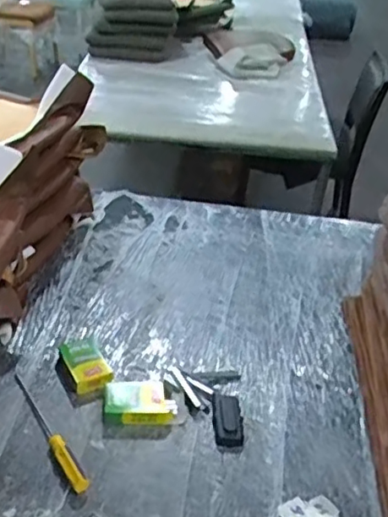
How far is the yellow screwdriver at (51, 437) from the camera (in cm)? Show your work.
Edges: (15, 373), (84, 492)
Physical span across the view ≈ 24.8 cm
Apparent span = sqrt((84 - 15)^2 + (492 - 373)^2) = 138 px
Focal length ≈ 610 px
Depth = focal length * physical span / apparent span = 610 * 24.8 / 138 = 109.6 cm
